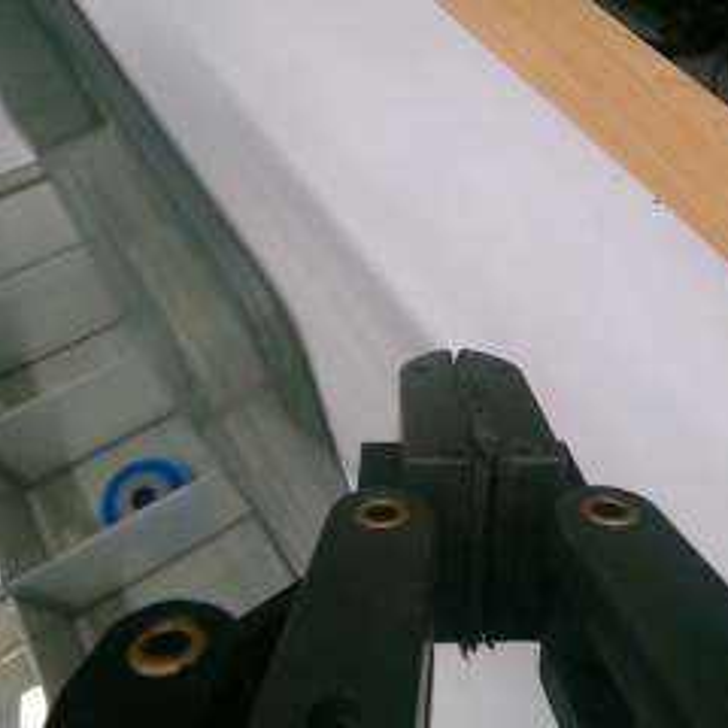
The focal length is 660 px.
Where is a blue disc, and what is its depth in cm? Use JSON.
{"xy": [153, 477], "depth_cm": 21.3}
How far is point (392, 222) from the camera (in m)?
0.28
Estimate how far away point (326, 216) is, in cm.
28.1
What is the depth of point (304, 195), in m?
0.29
